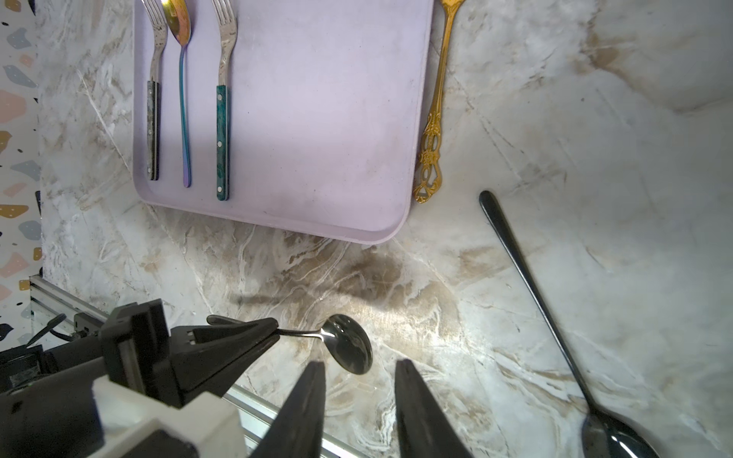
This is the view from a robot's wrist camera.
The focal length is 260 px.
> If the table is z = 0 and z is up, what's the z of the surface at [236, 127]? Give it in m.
0.000
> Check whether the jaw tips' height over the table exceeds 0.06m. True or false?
True.
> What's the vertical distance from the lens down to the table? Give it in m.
0.214
